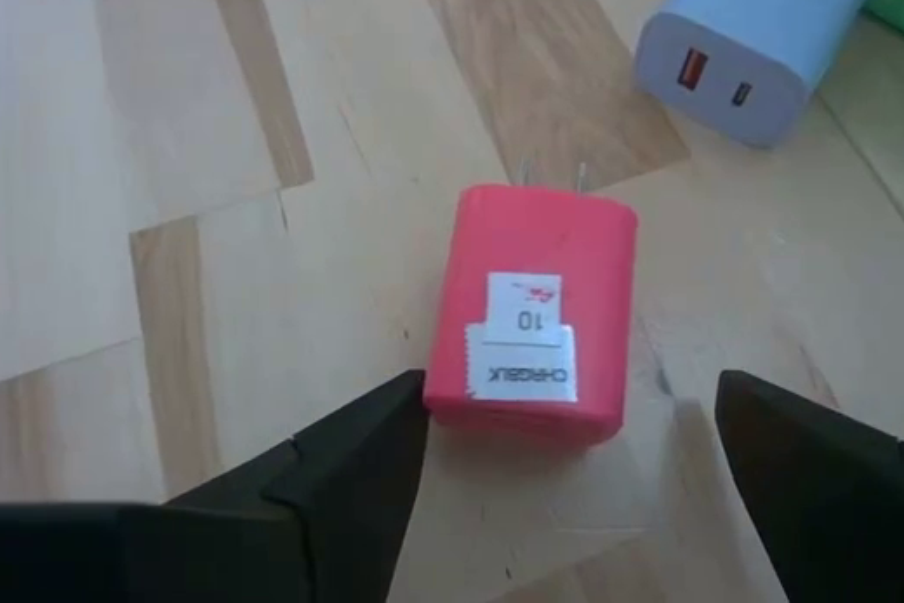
the way the pale lavender block at (755, 56) has to move sideways to be horizontally centred in the shot: left.
The pale lavender block at (755, 56) is the target; the vertical direction the pink block at (534, 308) needs to travel in the image is up.
The side of the image the pale lavender block at (755, 56) must move toward to reach the pink block at (534, 308) is the left.
